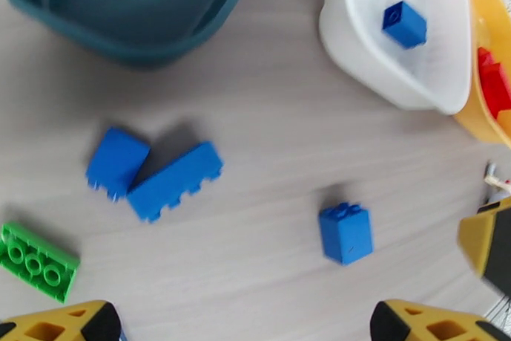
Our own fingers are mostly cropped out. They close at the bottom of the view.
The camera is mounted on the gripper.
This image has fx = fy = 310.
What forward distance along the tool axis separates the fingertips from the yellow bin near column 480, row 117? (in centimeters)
18.6 cm
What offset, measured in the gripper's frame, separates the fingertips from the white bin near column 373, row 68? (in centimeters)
10.5 cm right / 6.1 cm up / 16.7 cm forward
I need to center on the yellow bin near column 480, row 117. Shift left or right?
Right
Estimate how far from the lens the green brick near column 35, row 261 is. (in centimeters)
17.5 cm
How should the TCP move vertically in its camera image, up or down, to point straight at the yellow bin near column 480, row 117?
Up
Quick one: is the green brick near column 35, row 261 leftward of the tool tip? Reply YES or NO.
YES
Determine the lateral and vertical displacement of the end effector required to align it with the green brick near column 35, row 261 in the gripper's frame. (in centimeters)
13.9 cm left / 4.8 cm down
